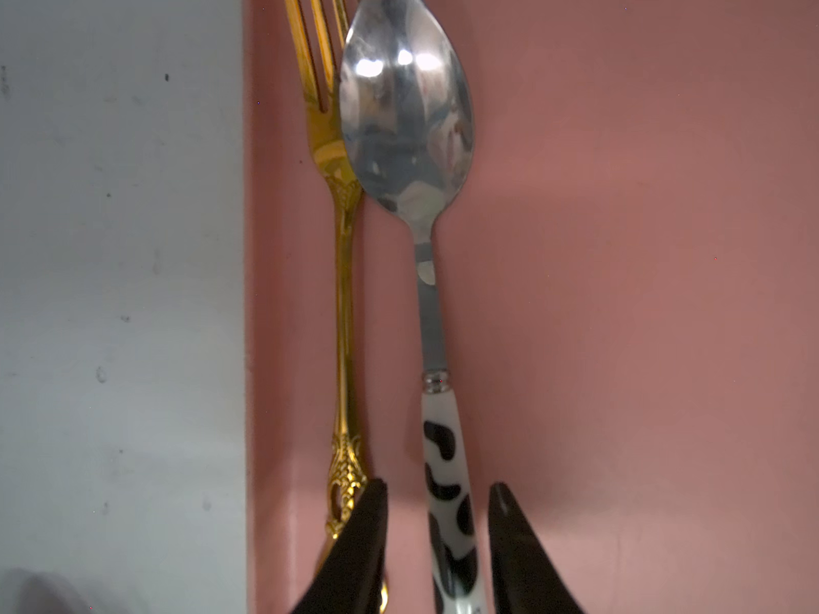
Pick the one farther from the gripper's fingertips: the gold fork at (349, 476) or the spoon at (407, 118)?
spoon
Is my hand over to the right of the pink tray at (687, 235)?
Nope.
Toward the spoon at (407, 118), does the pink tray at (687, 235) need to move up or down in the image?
up
